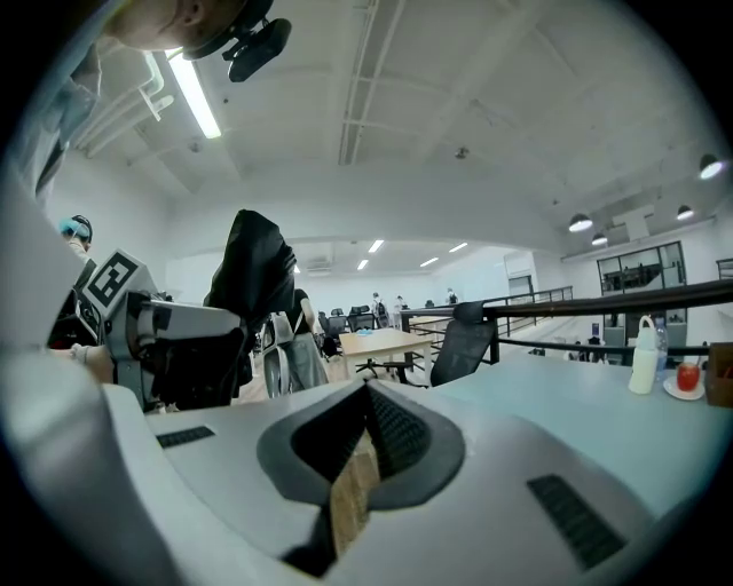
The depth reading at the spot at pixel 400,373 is 4 feet.
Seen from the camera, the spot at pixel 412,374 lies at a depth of 7 feet.
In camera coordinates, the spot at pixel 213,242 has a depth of 6 feet.
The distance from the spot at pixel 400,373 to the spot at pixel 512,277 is 18 feet.
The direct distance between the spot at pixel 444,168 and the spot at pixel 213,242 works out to 13 feet.
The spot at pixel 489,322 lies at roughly 3 feet from the camera.
